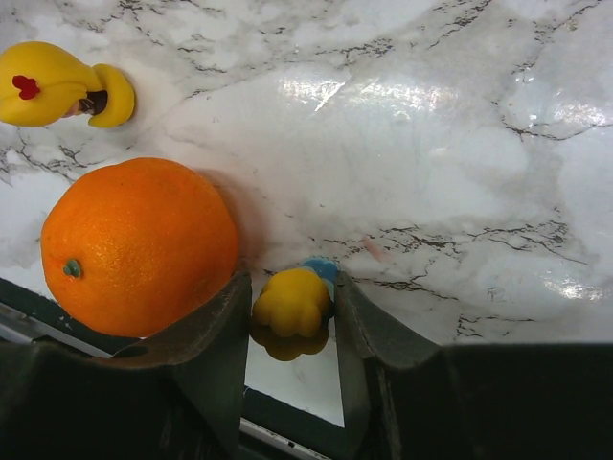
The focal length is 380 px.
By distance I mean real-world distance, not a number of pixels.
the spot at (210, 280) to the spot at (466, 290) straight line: 102 millimetres.
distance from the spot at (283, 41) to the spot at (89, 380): 154 millimetres.
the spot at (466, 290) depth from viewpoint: 149 millimetres.
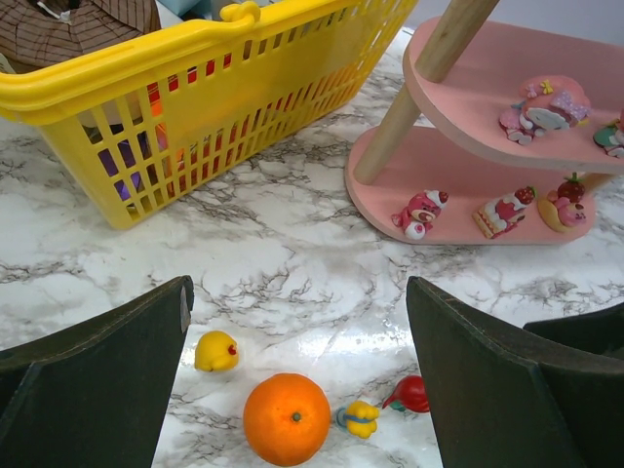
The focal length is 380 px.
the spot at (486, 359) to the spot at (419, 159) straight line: 471 millimetres.
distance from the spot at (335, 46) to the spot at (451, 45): 122 millimetres.
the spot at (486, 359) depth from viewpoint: 81 millimetres.
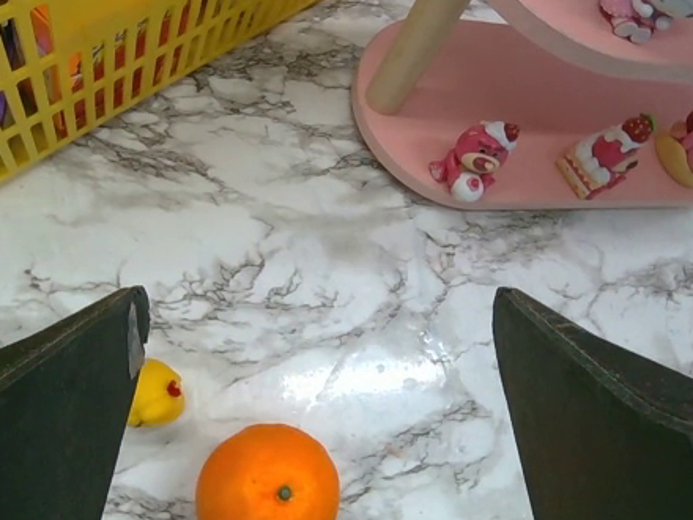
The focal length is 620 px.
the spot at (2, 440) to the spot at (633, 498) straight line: 87 millimetres.
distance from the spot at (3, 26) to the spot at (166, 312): 192 millimetres.
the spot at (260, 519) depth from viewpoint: 305 millimetres.
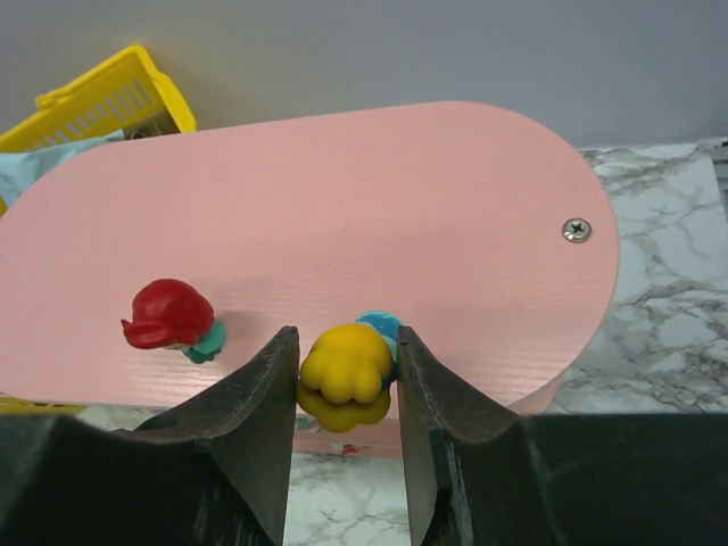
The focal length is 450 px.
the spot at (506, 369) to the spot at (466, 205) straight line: 85 millimetres.
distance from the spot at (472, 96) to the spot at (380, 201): 433 millimetres.
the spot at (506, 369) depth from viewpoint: 196 millimetres.
